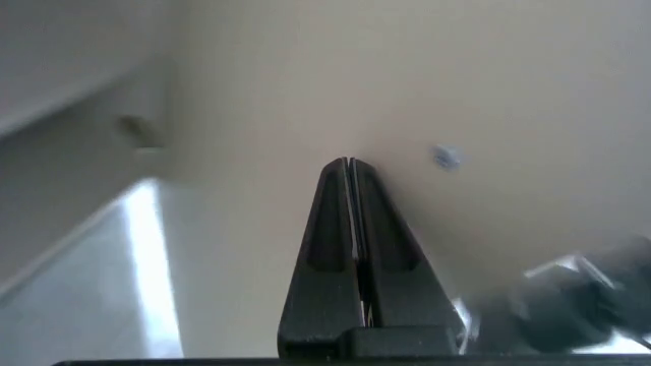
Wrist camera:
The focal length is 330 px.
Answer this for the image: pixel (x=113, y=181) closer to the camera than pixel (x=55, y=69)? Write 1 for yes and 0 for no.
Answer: 0
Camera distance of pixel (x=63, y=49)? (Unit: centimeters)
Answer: 36.7
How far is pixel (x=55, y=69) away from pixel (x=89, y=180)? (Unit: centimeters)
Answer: 26.4
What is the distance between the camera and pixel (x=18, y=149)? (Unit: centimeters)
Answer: 51.7
